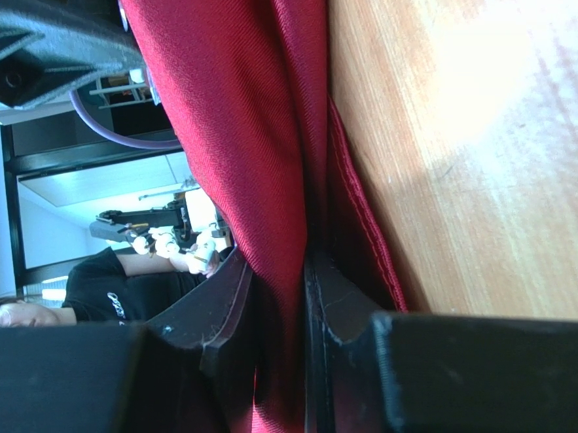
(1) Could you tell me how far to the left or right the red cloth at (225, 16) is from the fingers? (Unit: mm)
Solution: 13 mm left
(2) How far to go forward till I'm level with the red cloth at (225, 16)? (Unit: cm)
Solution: 1.6 cm
